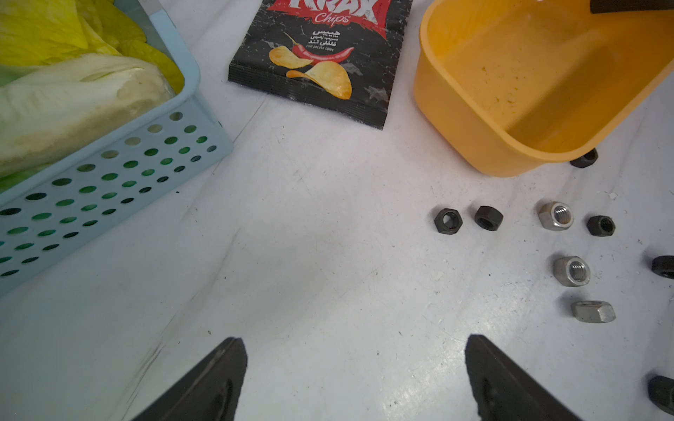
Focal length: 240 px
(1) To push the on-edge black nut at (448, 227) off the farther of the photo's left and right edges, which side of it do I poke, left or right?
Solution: right
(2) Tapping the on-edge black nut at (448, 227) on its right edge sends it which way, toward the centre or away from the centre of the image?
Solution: toward the centre
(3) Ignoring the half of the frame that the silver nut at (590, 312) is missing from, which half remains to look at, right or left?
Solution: right
